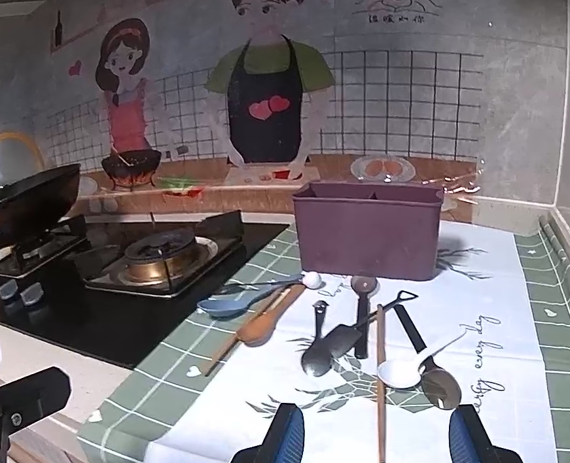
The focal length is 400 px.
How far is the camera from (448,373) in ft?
1.030

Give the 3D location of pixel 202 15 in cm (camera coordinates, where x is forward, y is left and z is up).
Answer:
(75.5, 19.4, 45.9)

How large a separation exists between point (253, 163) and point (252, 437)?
61.5cm

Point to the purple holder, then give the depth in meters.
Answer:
[368, 229], 0.489 meters

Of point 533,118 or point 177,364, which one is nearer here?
point 177,364

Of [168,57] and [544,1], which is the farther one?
[168,57]

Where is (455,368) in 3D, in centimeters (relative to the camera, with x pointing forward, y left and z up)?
(32.1, -15.1, -12.1)

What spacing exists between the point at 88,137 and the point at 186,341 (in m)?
0.826

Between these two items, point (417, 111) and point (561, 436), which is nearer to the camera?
point (561, 436)

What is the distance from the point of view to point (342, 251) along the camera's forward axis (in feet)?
1.690

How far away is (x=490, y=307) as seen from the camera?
0.411m

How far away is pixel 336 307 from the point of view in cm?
45.2

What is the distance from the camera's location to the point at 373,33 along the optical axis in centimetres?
63.8

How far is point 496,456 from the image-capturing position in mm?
71

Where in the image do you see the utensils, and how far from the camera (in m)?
[358, 338], 0.380 m

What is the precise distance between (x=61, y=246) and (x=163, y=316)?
48.0cm

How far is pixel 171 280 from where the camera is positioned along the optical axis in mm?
562

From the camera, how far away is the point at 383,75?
65.7cm

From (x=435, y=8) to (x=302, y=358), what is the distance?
592 mm
